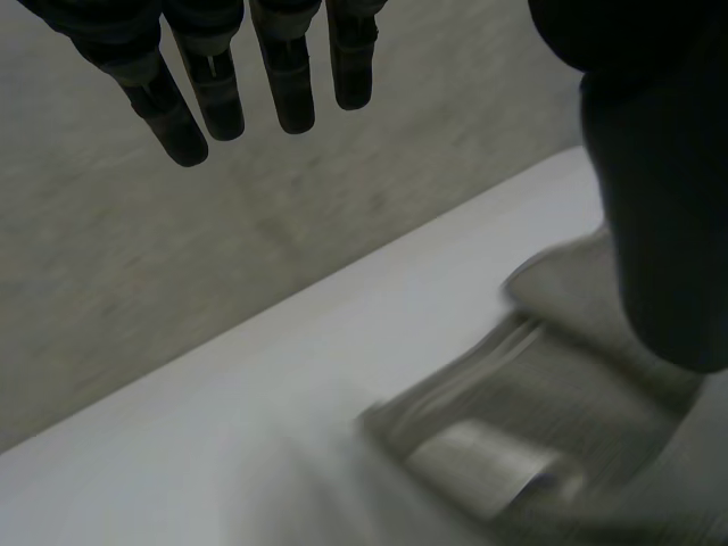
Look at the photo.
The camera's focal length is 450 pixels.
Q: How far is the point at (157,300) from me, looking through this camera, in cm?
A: That's 59.6 cm.
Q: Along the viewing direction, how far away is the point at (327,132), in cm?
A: I'd estimate 68.5 cm.
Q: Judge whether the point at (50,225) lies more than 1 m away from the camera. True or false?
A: False
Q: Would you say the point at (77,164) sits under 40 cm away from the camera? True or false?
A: False
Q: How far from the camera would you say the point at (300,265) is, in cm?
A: 68.4 cm from the camera.
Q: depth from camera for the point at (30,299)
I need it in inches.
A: Around 21.0 in.
